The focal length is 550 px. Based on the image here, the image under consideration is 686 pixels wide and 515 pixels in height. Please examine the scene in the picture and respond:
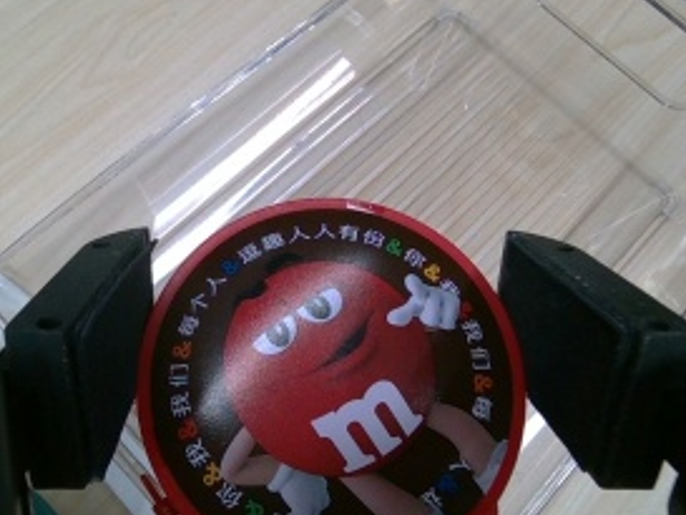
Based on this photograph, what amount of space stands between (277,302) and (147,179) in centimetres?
19.2

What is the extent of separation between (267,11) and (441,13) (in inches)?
3.63

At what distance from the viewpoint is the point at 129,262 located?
0.09 meters

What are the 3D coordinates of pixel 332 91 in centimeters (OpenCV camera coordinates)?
(-0.6, -8.3, 27.5)

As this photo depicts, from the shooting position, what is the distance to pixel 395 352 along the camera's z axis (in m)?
0.08

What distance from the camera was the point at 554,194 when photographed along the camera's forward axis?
10.82 inches

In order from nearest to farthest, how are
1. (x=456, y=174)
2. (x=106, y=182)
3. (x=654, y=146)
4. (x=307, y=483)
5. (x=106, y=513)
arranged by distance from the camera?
(x=307, y=483), (x=106, y=513), (x=106, y=182), (x=456, y=174), (x=654, y=146)

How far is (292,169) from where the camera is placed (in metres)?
0.26

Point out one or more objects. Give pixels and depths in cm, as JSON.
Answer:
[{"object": "round red candy can", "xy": [325, 393], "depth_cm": 7.5}]

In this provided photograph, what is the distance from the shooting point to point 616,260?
0.884ft

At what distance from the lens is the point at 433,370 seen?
7.8 centimetres

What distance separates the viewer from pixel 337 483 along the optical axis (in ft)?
0.23

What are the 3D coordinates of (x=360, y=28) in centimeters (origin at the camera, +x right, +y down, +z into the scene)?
(0.8, -11.9, 28.8)

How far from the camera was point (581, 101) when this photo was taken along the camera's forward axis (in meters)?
0.29

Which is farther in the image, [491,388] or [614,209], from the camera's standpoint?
[614,209]

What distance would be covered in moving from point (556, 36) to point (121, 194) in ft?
0.79

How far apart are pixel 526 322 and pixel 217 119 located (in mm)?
205

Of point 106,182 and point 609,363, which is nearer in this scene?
point 609,363
